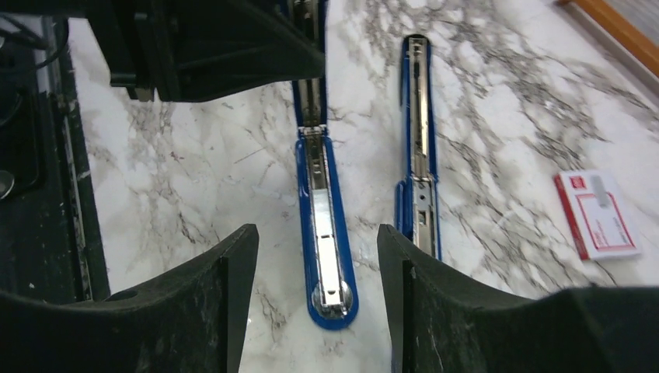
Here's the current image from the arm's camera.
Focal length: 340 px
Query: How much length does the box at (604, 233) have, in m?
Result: 0.067
